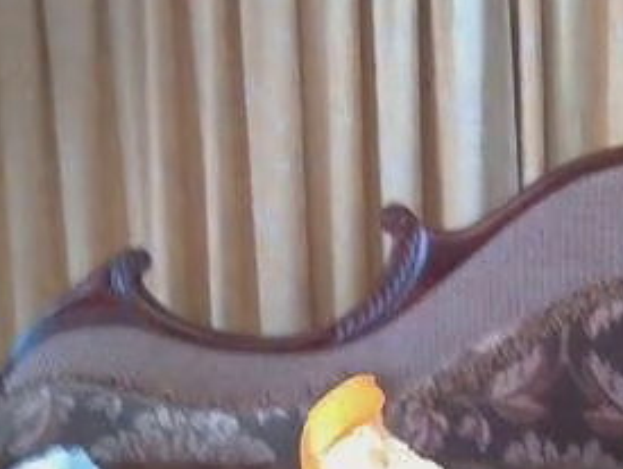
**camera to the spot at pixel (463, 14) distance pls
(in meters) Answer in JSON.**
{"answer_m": 2.229}

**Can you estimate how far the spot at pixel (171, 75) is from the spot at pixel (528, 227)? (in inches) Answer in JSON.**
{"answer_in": 45.6}

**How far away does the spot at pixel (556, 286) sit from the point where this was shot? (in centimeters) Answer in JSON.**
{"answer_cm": 163.4}

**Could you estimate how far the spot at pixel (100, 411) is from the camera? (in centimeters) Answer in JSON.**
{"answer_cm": 165.4}

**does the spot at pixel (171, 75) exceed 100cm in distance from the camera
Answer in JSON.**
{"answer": true}

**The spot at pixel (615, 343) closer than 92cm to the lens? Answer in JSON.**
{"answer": false}

